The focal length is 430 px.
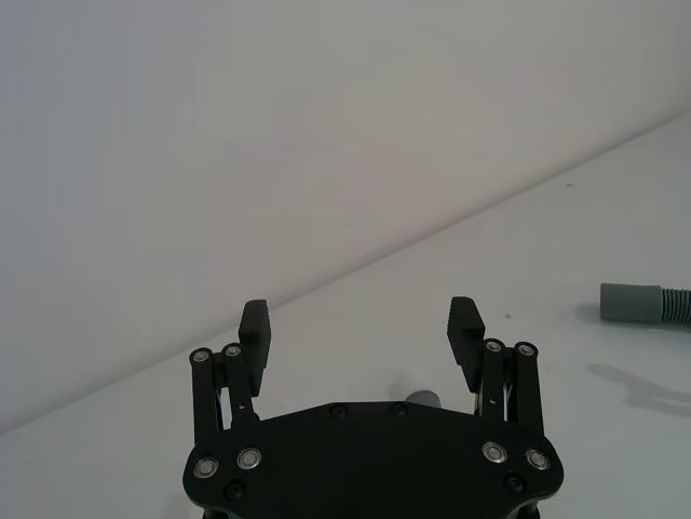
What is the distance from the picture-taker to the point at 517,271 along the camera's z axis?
1.386 ft

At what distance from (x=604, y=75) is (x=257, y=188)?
0.491 meters

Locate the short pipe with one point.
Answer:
(422, 396)

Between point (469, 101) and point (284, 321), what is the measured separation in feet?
1.066

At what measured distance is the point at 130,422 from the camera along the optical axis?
1.246ft

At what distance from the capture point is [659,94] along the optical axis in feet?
2.078

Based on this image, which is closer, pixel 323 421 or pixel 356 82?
pixel 323 421

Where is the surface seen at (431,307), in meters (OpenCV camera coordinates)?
(0.084, 0.045, 0.414)

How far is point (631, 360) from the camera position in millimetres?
301

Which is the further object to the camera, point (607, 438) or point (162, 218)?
point (162, 218)

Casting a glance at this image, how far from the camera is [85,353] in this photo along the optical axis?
414 mm

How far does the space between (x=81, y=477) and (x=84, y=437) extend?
0.045m

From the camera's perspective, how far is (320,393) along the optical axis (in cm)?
36.1

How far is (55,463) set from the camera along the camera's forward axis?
35.9 centimetres

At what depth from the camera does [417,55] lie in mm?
426

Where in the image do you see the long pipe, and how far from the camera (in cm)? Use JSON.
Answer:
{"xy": [661, 305], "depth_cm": 31.0}

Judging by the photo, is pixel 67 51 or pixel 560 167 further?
pixel 560 167

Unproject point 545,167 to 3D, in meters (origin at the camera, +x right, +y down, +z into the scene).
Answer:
(0.281, -0.131, 0.589)

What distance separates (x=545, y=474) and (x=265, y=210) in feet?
1.233
